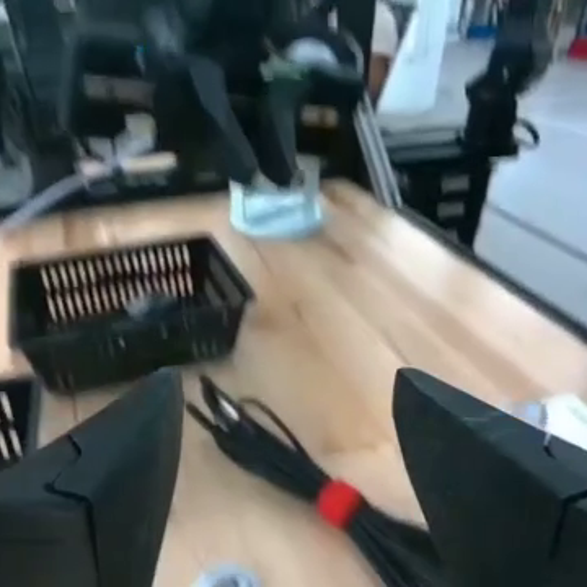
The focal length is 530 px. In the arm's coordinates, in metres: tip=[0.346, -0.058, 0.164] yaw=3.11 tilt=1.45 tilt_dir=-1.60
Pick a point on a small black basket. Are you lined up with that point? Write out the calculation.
Small black basket: at (92, 344)
Spot straight below the gripper: below the image
Error right in the image ~ -0.106 m
Error up in the image ~ 0.188 m
Image right, in the arm's axes = (cos(yaw), sin(yaw)) = (cos(3.11), sin(3.11)) = (-1.000, 0.032)
Image up, in the arm's axes = (-sin(yaw), cos(yaw)) = (-0.032, -1.000)
Move = error right * image right + error up * image up = -0.106 * (-1.000, 0.032) + 0.188 * (-0.032, -1.000) = (0.100, -0.191) m
New position = tip + move = (0.346, -0.058) + (0.100, -0.191) = (0.446, -0.249) m
Distance to move = sqrt(0.100**2 + (-0.191)**2) = 0.216 m
Lined up (within 0.02 m)? 0.216 >= 0.02, so no
